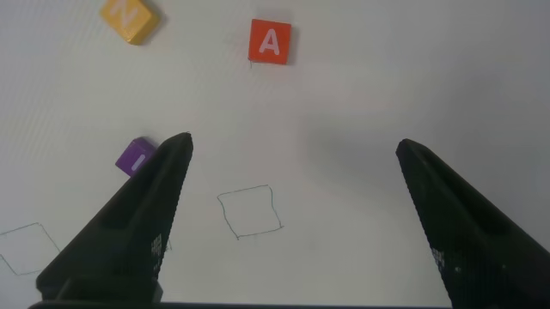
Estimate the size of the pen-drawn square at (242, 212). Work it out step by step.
True span ≈ 4.8 cm
Edges: (225, 217), (273, 206)
Apparent span = √((273 − 225)² + (217 − 206)²) = 49 px
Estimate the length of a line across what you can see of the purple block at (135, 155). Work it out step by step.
True span ≈ 3.3 cm
Edges: (123, 171), (147, 141)
Apparent span = √((147 − 123)² + (171 − 141)²) = 38 px
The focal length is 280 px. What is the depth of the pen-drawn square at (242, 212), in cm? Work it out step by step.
Distance from the camera = focal length × true span ÷ apparent span = 280 × 4.8 ÷ 49 = 27.4 cm
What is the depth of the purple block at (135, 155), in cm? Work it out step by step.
Distance from the camera = focal length × true span ÷ apparent span = 280 × 3.3 ÷ 38 = 24.3 cm
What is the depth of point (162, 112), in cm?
24.2
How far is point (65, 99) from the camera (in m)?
0.239
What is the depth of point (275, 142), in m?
0.248
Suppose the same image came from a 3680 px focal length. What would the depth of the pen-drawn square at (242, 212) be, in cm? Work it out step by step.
Distance from the camera = focal length × true span ÷ apparent span = 3680 × 4.8 ÷ 49 = 360.5 cm
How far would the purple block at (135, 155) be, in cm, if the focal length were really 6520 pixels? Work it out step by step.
Distance from the camera = focal length × true span ÷ apparent span = 6520 × 3.3 ÷ 38 = 566.2 cm
